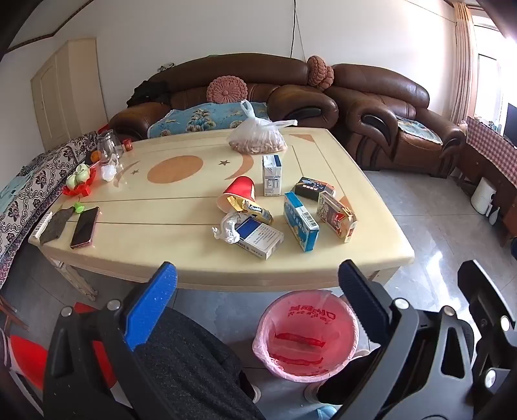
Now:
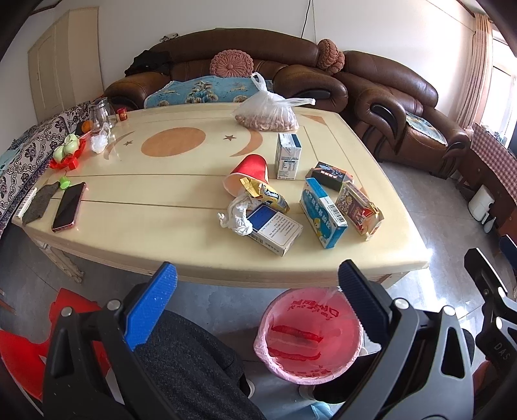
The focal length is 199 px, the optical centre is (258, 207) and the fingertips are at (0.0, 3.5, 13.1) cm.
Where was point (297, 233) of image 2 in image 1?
[278, 239]
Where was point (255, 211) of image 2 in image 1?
[243, 224]
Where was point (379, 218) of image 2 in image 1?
[353, 220]
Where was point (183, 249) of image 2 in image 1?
[184, 258]
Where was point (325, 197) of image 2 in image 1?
[301, 207]
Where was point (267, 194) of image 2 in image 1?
[251, 208]
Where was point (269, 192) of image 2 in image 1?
[253, 206]
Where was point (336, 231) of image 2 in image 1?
[309, 234]
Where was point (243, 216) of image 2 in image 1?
[232, 228]
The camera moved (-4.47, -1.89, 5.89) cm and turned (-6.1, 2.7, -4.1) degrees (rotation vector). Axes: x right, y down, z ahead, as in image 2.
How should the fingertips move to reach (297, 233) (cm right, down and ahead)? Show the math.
In image 1: (278, 239)
Lens distortion: small
Corrected for the turn = (278, 239) rotated by (6.1, -2.7, 4.1) degrees = (267, 218)
Shift in x = 267 − 297 = -30 px
Pixels from centre = 267 − 258 = 9 px
Depth = (focal length × move right − pixels from centre × move ahead) ÷ shift = (199 × (-4.47) − 9 × 5.89) ÷ (-30) = (-889.53 − 53.01) ÷ (-30) = -942.54 ÷ (-30) = 31.4 cm
Right of the camera = (x − centre x) × depth ÷ focal length = (297 − 258) × 31.4 ÷ 199 = 6.2 cm
Down from the camera = (y − centre y) × depth ÷ focal length = (233 − 207) × 31.4 ÷ 199 = 4.1 cm
Offset = (right, down, depth) − fingertips = (6.2, 4.1, 31.4) − (0.0, 3.5, 13.1) = (6.2, 0.6, 18.3) cm
Between the fingers? no
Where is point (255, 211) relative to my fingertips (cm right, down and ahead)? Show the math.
In image 1: (243, 224)
Lens distortion: small
Corrected for the turn = (243, 224) rotated by (6.1, -2.7, 4.1) degrees = (233, 201)
Shift in x = 233 − 255 = -22 px
Pixels from centre = 233 − 258 = -25 px
Depth = (focal length × move right − pixels from centre × move ahead) ÷ shift = (199 × (-4.47) − (-25) × 5.89) ÷ (-22) = (-889.53 − (-147.25)) ÷ (-22) = -742.28 ÷ (-22) = 33.7 cm
Right of the camera = (x − centre x) × depth ÷ focal length = (255 − 258) × 33.7 ÷ 199 = -0.5 cm
Down from the camera = (y − centre y) × depth ÷ focal length = (211 − 207) × 33.7 ÷ 199 = 0.7 cm
Offset = (right, down, depth) − fingertips = (-0.5, 0.7, 33.7) − (0.0, 3.5, 13.1) = (-0.5, -2.8, 20.6) cm
Between the fingers? no
